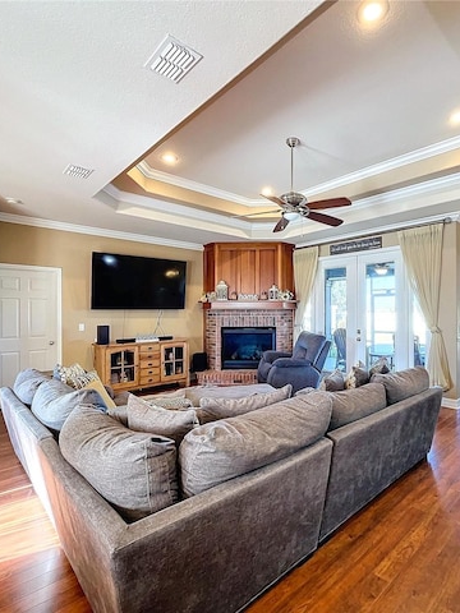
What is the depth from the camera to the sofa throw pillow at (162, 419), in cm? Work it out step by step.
Opposite edges: (125, 409), (198, 425)
Real size across the view: about 36.2 cm
Apparent size = sqrt((198 - 125)^2 + (425 - 409)^2) = 75 px
Focal length: about 340 px
Depth = focal length * real size / apparent size = 340 * 36.2 / 75 = 164.1 cm
